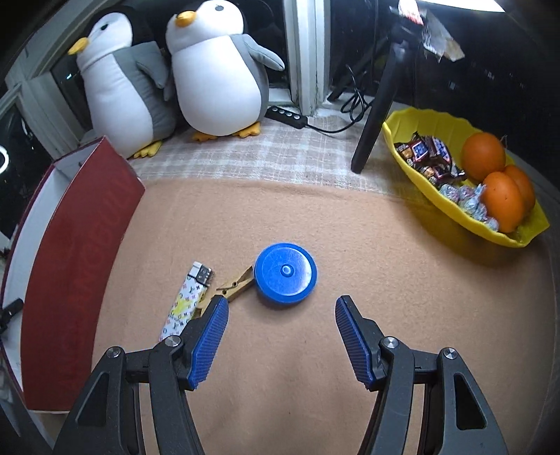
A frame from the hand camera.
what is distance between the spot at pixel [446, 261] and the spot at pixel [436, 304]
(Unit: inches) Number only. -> 1.9
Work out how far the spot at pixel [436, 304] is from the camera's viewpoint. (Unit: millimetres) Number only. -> 156
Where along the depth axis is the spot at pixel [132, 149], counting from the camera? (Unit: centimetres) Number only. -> 27.0
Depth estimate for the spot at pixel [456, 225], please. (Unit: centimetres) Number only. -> 18.7
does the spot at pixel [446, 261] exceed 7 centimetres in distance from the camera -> yes
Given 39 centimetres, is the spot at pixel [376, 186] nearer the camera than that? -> yes
